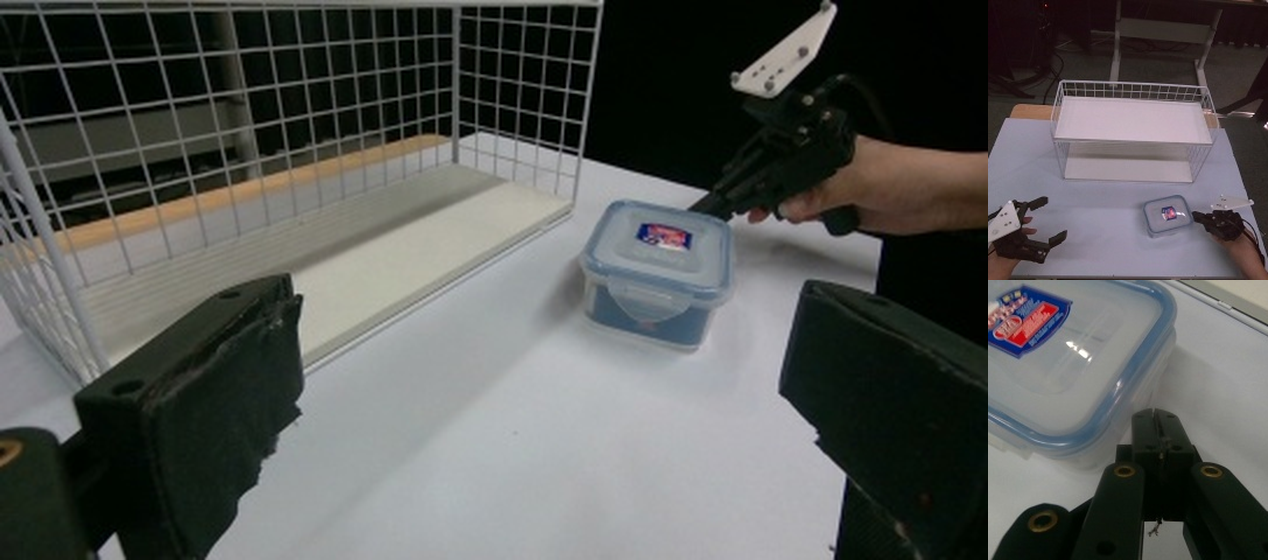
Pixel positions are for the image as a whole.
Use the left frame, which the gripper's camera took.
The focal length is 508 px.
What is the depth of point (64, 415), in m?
0.252
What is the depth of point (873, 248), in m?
0.484
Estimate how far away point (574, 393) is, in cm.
28.8
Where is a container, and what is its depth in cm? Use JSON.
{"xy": [659, 268], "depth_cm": 32.6}
